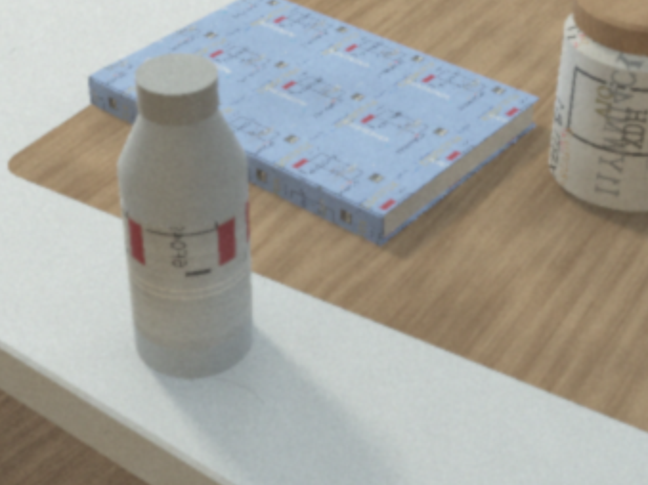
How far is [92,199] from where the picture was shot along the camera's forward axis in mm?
618

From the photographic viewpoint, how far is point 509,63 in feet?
2.371

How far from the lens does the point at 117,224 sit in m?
0.602

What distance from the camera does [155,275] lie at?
49.2 centimetres

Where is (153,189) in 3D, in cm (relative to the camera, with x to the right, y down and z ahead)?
(-6.1, -1.9, 46.8)

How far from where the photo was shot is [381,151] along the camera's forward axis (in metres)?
0.620

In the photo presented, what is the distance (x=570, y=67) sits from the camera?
0.582 metres

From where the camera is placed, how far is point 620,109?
0.571 metres

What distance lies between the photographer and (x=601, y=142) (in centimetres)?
58.5

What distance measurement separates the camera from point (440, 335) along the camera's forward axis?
0.541 meters
